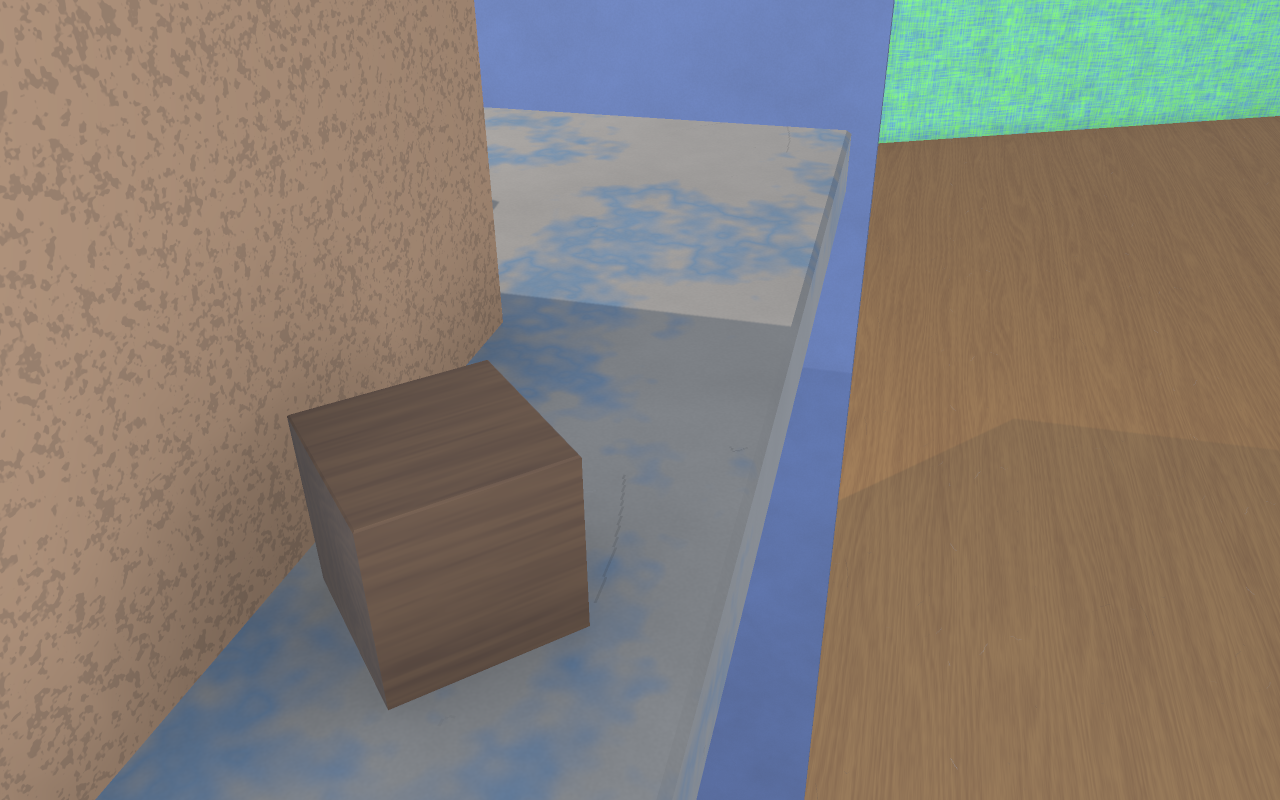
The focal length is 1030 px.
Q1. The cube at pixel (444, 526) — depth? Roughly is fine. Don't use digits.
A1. six inches

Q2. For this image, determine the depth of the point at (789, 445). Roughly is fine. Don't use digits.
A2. twenty-four inches

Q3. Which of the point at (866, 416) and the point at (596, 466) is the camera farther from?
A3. the point at (866, 416)

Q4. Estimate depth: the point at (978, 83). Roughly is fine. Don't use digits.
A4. one hundred seven inches

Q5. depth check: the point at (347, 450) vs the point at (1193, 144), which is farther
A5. the point at (1193, 144)

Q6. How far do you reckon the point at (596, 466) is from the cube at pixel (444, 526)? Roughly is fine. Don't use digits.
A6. three inches

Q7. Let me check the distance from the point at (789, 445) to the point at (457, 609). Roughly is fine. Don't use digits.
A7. eighteen inches

